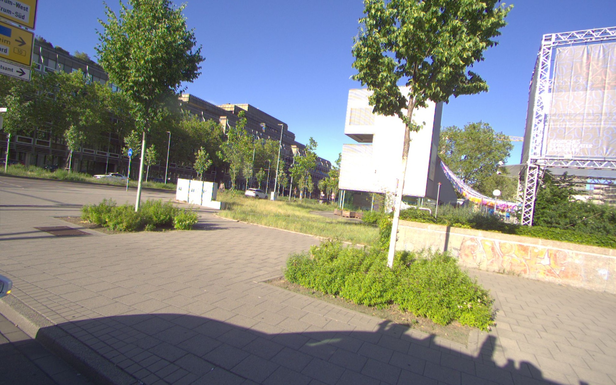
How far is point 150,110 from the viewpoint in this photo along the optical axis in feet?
28.5

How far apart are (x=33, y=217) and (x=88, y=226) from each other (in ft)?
5.53

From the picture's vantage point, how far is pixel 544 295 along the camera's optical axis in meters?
5.99

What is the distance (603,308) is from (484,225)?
743cm

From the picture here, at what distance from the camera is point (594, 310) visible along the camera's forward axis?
5.38 metres

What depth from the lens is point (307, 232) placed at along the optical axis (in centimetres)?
1086

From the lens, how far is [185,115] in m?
9.40

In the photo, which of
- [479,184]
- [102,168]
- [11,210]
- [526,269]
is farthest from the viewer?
[479,184]

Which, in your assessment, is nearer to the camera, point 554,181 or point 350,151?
point 554,181

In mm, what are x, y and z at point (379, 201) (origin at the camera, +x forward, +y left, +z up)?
(25639, -5683, 14)

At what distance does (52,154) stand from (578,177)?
73.1 m

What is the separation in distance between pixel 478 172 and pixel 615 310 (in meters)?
66.7

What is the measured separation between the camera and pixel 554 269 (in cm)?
721

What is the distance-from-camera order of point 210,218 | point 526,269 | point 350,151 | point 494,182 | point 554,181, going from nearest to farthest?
point 526,269 < point 210,218 < point 554,181 < point 350,151 < point 494,182

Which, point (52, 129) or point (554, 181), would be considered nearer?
point (554, 181)

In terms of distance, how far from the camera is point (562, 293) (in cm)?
630

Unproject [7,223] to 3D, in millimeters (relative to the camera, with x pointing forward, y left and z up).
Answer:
(7184, 6850, -479)

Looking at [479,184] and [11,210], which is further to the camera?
[479,184]

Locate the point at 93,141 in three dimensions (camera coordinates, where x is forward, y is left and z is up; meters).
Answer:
(50.86, 34.65, 9.15)

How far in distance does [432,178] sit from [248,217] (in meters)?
26.4

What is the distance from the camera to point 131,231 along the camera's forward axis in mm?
7593

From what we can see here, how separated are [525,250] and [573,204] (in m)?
8.62

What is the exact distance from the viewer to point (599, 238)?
10981mm
